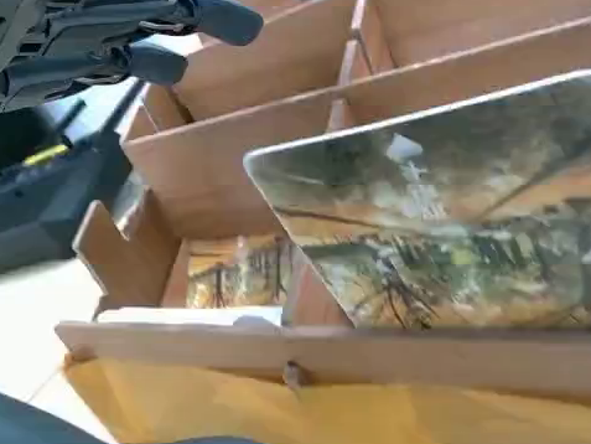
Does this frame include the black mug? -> No.
